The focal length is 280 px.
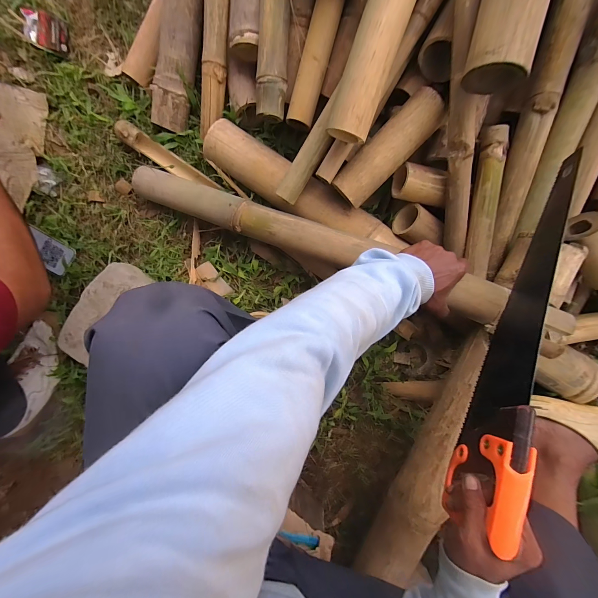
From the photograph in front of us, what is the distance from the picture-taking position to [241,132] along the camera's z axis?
530 millimetres

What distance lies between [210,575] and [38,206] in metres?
0.821

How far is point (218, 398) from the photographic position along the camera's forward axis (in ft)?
0.506

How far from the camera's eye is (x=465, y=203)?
0.453 metres

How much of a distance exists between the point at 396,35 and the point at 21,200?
79.9 centimetres

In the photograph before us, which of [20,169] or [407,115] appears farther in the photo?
[20,169]

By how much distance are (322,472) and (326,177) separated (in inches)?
23.76

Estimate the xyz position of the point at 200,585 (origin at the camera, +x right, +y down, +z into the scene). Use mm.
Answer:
(-37, 108, 105)

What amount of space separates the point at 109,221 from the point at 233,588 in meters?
0.700

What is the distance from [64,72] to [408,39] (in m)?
0.685

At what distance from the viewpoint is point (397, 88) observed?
469mm

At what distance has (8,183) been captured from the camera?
24.45 inches

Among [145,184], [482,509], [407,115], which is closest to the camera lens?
[482,509]

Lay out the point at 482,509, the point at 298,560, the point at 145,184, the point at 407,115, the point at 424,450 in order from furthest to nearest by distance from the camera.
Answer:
the point at 145,184
the point at 424,450
the point at 407,115
the point at 298,560
the point at 482,509

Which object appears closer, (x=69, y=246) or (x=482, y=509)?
(x=482, y=509)

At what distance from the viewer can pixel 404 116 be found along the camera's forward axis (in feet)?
1.422

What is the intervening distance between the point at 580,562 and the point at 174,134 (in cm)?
102.8

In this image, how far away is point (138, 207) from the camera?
2.026ft

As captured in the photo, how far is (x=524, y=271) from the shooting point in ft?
1.300

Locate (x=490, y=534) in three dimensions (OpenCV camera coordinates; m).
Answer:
(0.193, 0.237, 0.282)

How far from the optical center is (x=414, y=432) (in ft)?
1.896

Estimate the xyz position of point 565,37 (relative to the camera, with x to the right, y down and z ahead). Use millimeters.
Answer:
(357, -349, 374)

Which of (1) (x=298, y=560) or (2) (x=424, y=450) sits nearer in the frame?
(1) (x=298, y=560)
